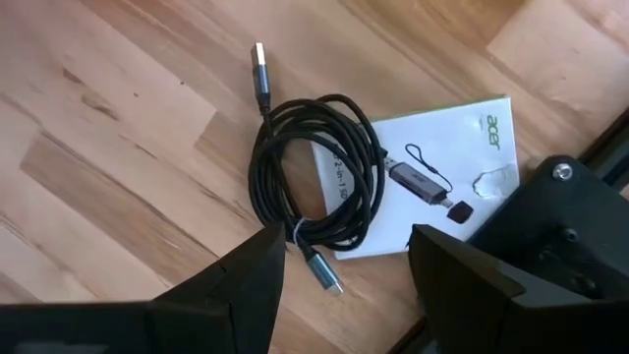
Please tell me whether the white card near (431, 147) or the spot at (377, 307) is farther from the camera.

spot at (377, 307)

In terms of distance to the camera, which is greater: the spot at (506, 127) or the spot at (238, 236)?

spot at (238, 236)

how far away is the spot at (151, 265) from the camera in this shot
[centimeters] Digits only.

24.3

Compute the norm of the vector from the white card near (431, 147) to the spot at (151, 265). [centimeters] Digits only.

21.9

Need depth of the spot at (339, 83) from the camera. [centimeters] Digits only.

20.7

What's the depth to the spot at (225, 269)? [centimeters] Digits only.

7.1

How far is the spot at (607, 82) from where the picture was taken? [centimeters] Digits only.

18.9

